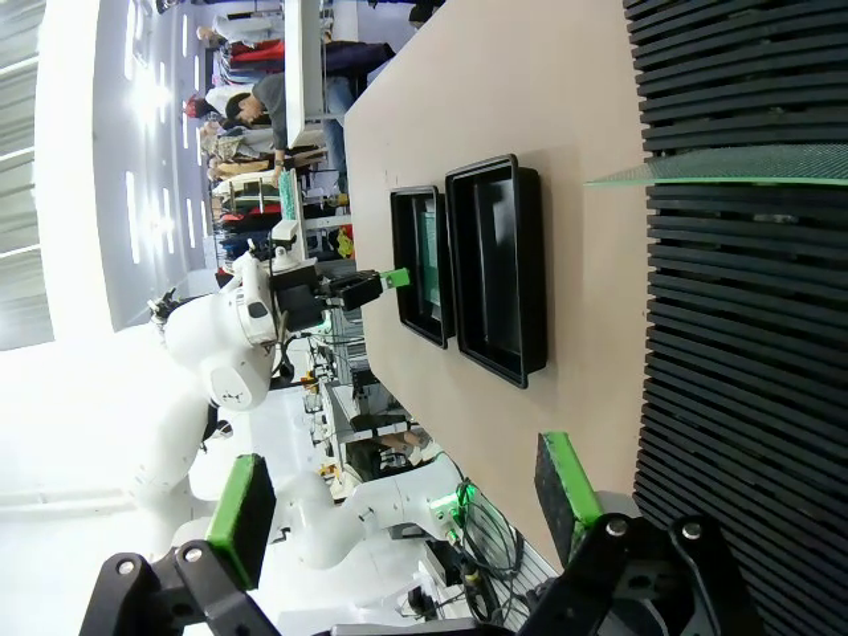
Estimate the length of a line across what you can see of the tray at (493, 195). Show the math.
True size ≈ 19.2 cm
Edge pixels: (491, 159), (505, 378)
Apparent size = √((505 − 491)² + (378 − 159)²) = 219 px
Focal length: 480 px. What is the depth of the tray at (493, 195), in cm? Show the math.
Depth = focal length × true size / apparent size = 480 × 19.2 / 219 = 42.1 cm
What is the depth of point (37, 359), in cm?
323.5
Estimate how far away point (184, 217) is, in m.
6.728
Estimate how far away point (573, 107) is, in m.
0.307
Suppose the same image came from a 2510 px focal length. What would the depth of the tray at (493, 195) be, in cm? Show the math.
Depth = focal length × true size / apparent size = 2510 × 19.2 / 219 = 220.1 cm
